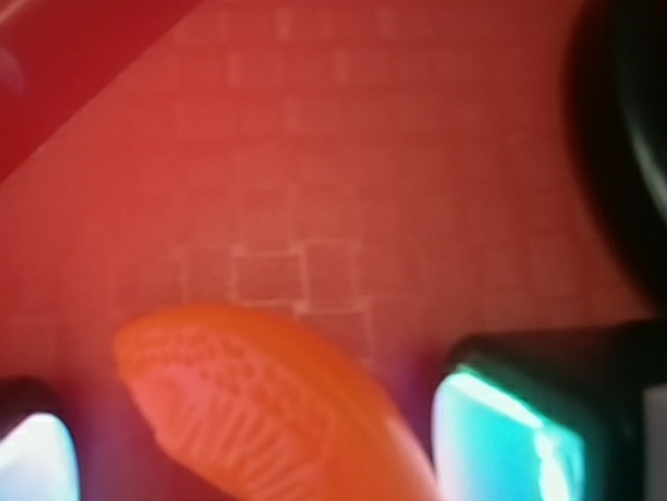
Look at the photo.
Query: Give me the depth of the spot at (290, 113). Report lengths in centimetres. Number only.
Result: 10
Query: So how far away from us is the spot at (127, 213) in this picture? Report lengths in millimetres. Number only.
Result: 89
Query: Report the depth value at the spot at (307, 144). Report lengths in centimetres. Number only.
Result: 10
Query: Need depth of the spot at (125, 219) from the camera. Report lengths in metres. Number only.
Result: 0.09
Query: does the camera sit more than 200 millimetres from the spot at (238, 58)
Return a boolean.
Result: false
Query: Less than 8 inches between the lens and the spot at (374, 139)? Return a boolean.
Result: true
